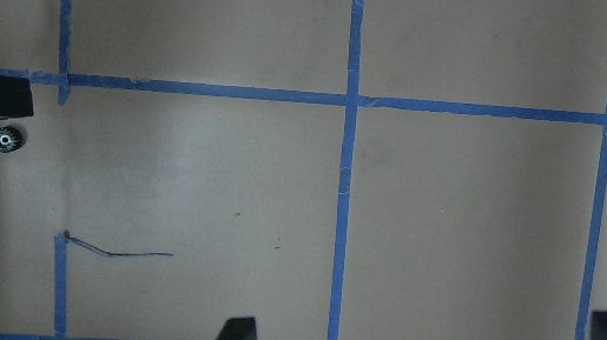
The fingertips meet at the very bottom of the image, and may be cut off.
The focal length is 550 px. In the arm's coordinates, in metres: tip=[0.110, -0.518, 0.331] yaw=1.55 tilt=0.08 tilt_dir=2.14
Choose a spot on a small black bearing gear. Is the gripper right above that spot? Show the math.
Small black bearing gear: pixel (12, 138)
Spot straight below the gripper: (368, 169)
Error right in the image ~ -0.302 m
Error up in the image ~ 0.038 m
Image right, in the arm's axes = (cos(yaw), sin(yaw)) = (cos(1.55), sin(1.55)) = (0.021, 1.000)
Image up, in the arm's axes = (-sin(yaw), cos(yaw)) = (-1.000, 0.021)
Move = error right * image right + error up * image up = -0.302 * (0.021, 1.000) + 0.038 * (-1.000, 0.021) = (-0.044, -0.301) m
Target = tip + move = (0.110, -0.518) + (-0.044, -0.301) = (0.066, -0.819) m
Distance to move = sqrt((-0.044)**2 + (-0.301)**2) = 0.304 m
Lined up (within 0.02 m)? 0.304 >= 0.02, so no
